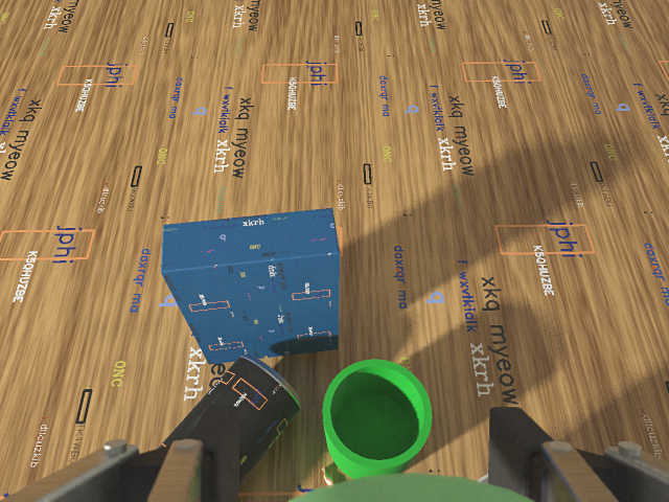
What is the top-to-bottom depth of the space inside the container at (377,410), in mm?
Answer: 50 mm
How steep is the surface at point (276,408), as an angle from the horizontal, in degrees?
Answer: 47 deg
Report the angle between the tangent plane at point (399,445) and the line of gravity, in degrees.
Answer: 90 deg
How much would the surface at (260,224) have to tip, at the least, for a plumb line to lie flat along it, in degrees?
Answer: 90 deg
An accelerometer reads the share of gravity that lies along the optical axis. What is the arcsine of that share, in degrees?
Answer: 58 deg
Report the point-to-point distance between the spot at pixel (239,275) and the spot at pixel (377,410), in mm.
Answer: 147 mm
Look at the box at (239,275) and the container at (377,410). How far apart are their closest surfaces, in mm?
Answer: 33 mm
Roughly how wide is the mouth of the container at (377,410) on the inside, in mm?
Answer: 56 mm
